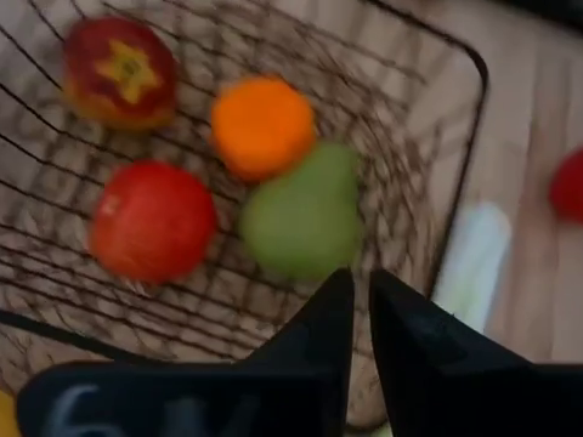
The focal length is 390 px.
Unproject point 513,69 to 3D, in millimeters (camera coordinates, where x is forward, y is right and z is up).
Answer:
(394, 235, 158)

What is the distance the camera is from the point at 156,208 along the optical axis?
9.31 inches

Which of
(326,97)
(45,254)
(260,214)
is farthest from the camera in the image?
(326,97)

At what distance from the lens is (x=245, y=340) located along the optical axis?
29.3 centimetres

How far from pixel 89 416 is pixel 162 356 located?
10.63 inches

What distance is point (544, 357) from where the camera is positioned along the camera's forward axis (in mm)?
329

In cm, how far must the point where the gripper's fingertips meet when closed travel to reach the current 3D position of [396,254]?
22.4

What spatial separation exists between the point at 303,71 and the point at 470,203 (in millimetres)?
194

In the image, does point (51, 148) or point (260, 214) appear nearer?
point (260, 214)

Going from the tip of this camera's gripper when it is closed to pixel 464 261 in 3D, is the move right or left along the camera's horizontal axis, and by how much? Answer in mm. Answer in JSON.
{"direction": "right", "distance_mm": 114}

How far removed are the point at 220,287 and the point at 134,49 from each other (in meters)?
0.165

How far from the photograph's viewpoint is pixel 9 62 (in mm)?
317

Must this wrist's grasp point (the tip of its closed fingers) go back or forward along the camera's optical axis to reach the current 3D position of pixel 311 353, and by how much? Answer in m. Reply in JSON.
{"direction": "back", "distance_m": 0.047}

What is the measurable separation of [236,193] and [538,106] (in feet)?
1.073

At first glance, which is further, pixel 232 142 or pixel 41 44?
pixel 41 44

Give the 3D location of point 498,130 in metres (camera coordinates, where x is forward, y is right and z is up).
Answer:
(0.374, 0.207, 0.088)

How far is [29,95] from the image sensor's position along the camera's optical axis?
1.020 feet

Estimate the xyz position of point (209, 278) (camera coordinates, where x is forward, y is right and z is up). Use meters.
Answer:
(0.298, -0.060, -0.045)

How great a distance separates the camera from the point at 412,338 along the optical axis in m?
0.068

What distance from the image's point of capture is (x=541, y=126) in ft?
1.257

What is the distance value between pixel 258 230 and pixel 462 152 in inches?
8.97

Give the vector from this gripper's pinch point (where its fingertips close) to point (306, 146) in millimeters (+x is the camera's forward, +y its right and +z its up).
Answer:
(164, -10, 70)

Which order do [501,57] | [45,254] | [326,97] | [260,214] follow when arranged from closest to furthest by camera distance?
[260,214] < [45,254] < [326,97] < [501,57]

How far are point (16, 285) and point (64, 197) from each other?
0.218ft

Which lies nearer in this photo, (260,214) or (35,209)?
(260,214)

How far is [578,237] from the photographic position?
1.185ft

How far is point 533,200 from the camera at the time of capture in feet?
1.190
